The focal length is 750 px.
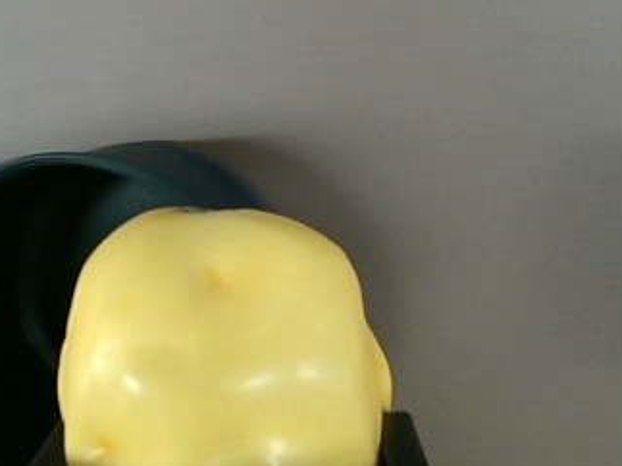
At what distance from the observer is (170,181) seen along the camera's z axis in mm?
292

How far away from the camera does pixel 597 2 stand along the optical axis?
31.3cm

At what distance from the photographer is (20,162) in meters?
0.286

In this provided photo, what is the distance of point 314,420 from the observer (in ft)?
0.442

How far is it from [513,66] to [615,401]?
16.1 centimetres

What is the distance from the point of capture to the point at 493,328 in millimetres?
356

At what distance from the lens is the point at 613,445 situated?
14.11 inches

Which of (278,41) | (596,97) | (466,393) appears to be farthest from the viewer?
(466,393)

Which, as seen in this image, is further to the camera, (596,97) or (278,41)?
(278,41)

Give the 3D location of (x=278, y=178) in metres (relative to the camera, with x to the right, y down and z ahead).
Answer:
(-0.016, -0.027, 0.360)

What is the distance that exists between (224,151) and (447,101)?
0.358 ft

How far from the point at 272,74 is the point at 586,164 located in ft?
0.484

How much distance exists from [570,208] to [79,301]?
9.90 inches

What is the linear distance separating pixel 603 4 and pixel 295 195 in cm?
16.1

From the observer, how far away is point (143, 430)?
13.1 centimetres

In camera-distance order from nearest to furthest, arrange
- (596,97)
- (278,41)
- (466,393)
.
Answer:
(596,97) → (278,41) → (466,393)

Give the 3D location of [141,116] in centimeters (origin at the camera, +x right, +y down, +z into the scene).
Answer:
(-8.5, -5.8, 36.7)

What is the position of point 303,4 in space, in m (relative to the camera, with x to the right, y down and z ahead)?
(-0.004, -0.106, 0.338)

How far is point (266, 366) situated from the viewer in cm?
13.3

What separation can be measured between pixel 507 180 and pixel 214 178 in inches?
5.18

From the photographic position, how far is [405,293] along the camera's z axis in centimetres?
36.1

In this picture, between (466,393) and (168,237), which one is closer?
(168,237)

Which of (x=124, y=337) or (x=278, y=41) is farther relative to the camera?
(x=278, y=41)
